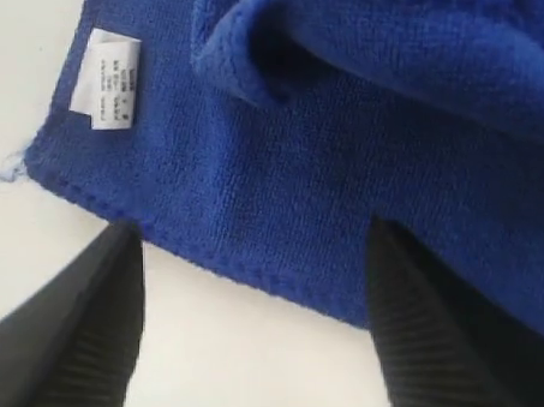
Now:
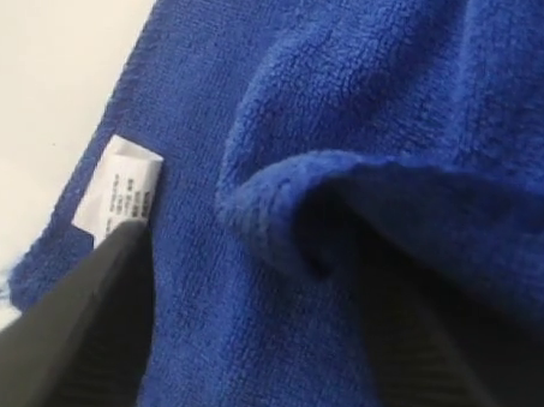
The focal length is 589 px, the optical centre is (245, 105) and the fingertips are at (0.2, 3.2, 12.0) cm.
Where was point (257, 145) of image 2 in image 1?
[218, 8]
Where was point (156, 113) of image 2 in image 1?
[128, 3]
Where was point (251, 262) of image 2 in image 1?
[227, 109]
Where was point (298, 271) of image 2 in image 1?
[261, 88]
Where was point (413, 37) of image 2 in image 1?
out of view
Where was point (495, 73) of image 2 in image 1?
out of view
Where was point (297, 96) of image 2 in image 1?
out of view
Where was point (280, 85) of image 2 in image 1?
out of view
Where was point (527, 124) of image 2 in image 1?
out of view
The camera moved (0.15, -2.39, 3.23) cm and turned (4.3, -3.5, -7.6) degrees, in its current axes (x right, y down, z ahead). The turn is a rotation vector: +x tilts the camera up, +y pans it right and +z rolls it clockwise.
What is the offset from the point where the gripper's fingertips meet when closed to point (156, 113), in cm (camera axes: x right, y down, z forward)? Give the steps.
Match in image 1: (128, 3)
Lens distortion: small
With the camera's turn undone = (128, 3) rotated by (-4.3, 3.5, 7.6) degrees = (177, 37)
Parallax in y = 37 − 113 = -76 px
Pixels from centre = 37 − 105 = -68 px
Depth = (focal length × move down − pixels from centre × move ahead) / parallax = (589 × (-2.39) − (-68) × 3.23) / (-76) = (-1407.71 − (-219.64)) / (-76) = -1188.07 / (-76) = 15.6 cm
Right of the camera = (x − centre x) × depth / focal length = (156 − 245) × 15.6 / 589 = -2.4 cm
Down from the camera = (y − centre y) × depth / focal length = (113 − 105) × 15.6 / 589 = 0.2 cm
Offset = (right, down, depth) − fingertips = (-2.4, 0.2, 15.6) − (0.2, 3.2, 12.0) = (-2.6, -3.0, 3.6) cm
Between the fingers? no
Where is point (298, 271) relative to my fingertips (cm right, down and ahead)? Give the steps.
Match in image 1: (261, 88)
Lens distortion: small
With the camera's turn undone = (261, 88) rotated by (-4.3, 3.5, 7.6) degrees = (296, 137)
Parallax in y = 137 − 271 = -134 px
Pixels from centre = 137 − 105 = 32 px
Depth = (focal length × move down − pixels from centre × move ahead) / parallax = (589 × (-2.39) − 32 × 3.23) / (-134) = (-1407.71 − 103.36) / (-134) = -1511.07 / (-134) = 11.3 cm
Right of the camera = (x − centre x) × depth / focal length = (298 − 245) × 11.3 / 589 = 1.0 cm
Down from the camera = (y − centre y) × depth / focal length = (271 − 105) × 11.3 / 589 = 3.2 cm
Offset = (right, down, depth) − fingertips = (1.0, 3.2, 11.3) − (0.2, 3.2, 12.0) = (0.8, 0.0, -0.7) cm
Between the fingers? yes
